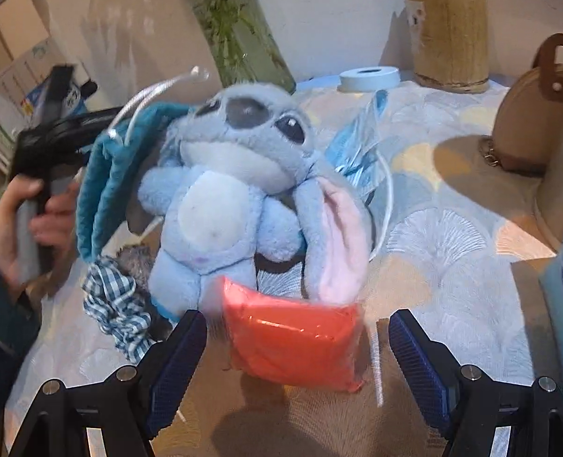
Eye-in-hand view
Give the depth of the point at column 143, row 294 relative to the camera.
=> 12.7 centimetres
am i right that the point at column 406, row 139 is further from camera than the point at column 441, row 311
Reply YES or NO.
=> YES
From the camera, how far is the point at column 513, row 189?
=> 14.3 centimetres
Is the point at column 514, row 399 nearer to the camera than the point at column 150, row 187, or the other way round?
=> the point at column 514, row 399
